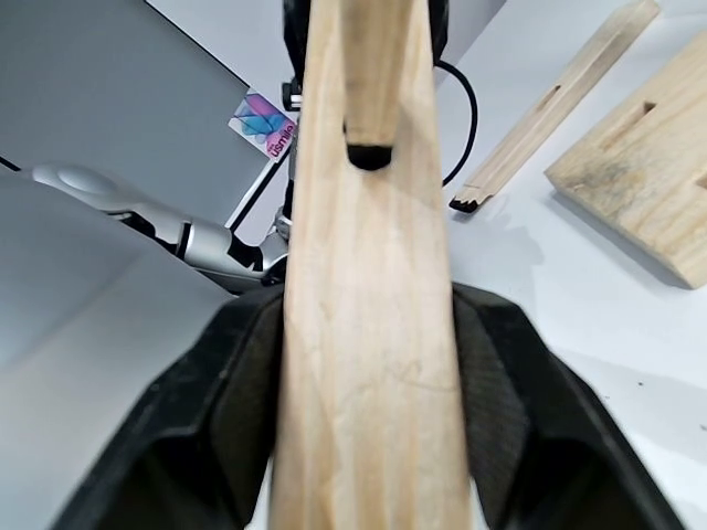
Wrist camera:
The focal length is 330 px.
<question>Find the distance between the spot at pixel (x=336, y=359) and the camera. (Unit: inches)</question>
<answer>3.0 in.</answer>
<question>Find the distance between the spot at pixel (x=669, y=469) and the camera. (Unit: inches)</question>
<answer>5.0 in.</answer>
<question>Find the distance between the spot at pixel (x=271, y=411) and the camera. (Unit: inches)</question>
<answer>2.9 in.</answer>
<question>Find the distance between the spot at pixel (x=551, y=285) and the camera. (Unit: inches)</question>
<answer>8.8 in.</answer>
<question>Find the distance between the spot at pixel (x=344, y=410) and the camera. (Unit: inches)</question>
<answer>2.8 in.</answer>
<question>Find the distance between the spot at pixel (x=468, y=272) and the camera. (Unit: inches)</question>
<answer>11.9 in.</answer>
